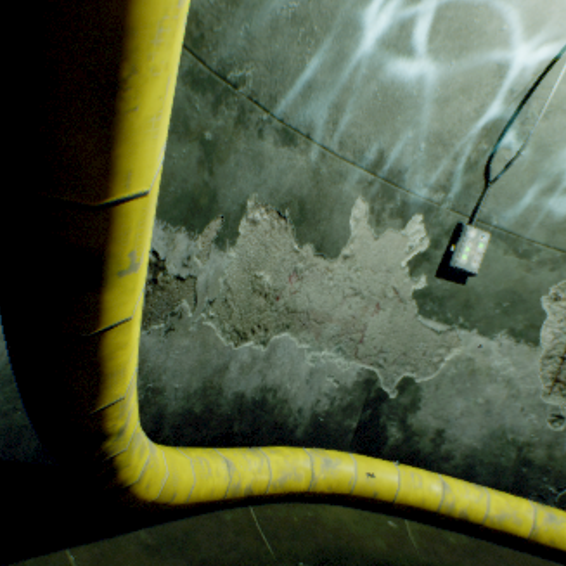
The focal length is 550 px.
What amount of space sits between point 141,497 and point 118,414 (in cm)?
114

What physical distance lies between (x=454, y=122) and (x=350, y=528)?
3.50 meters

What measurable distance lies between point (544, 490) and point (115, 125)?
225 inches

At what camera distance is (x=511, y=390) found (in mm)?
5349

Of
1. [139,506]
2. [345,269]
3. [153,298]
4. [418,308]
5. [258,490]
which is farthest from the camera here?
[418,308]

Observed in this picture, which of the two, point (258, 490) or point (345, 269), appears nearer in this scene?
point (258, 490)

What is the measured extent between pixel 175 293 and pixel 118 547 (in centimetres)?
166

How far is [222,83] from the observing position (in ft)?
11.5

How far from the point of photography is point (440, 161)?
479cm

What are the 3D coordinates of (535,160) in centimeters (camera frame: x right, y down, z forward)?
(216, -101, 487)

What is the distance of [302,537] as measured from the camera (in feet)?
14.0

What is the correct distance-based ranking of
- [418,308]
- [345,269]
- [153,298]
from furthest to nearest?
[418,308], [345,269], [153,298]

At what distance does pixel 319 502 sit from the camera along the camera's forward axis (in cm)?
470

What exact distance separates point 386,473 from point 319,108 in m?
3.10

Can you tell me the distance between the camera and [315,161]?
14.2 feet

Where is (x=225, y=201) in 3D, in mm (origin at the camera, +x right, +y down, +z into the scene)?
(-380, -515, 3881)

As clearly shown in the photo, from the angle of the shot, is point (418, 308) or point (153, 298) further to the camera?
point (418, 308)

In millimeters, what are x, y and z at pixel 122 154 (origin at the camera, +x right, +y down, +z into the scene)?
(-344, -262, 1260)

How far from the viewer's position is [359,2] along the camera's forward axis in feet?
12.2

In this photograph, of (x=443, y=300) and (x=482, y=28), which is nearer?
(x=482, y=28)

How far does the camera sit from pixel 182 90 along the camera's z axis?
330cm

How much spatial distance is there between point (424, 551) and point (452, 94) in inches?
151

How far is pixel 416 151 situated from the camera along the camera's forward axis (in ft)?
15.4
